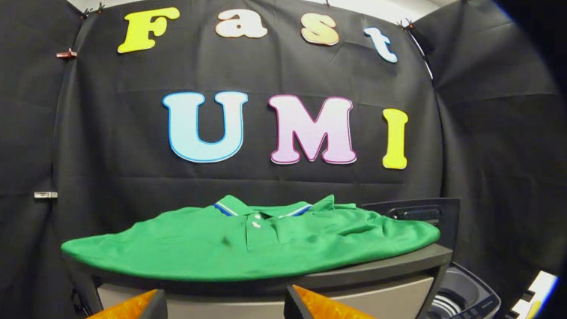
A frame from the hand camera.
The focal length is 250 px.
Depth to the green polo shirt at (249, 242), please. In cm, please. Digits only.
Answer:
23.6
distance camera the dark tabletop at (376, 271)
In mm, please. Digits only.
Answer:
185
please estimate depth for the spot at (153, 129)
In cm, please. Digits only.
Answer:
81.2
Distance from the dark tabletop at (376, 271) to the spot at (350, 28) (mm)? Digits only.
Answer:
1309
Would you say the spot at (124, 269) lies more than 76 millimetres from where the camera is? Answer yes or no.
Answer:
Yes
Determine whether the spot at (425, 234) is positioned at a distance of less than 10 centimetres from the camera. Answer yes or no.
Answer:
No
